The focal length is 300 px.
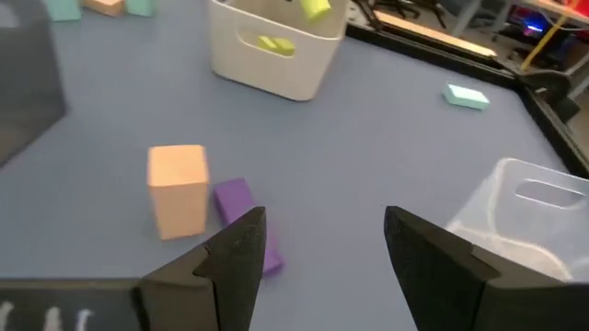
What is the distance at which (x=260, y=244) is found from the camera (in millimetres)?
91

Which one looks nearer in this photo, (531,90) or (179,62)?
(179,62)

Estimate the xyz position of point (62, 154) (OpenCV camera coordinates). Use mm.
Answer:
(-175, -10, 220)

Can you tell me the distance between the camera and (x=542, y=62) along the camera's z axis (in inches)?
124.88

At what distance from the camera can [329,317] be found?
190 millimetres

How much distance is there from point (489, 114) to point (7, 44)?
530 millimetres

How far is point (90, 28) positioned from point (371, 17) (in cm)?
41.8

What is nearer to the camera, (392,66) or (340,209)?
(340,209)

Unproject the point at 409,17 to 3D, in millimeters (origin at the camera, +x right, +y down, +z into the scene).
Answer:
(1211, -1604, 3153)

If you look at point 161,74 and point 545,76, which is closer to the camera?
point 161,74

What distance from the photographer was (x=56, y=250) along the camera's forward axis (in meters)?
0.18

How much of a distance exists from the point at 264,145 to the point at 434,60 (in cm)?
39.0

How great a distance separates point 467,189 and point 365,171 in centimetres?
11.5

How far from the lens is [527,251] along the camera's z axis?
0.27 metres

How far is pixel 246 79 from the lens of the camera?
1.057 feet

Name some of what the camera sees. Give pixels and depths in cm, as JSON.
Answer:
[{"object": "salmon block", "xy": [178, 191], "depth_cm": 16.4}, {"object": "purple block", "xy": [237, 207], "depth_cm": 21.1}]

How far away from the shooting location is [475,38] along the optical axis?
10.374 feet

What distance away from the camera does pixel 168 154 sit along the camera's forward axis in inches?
6.70
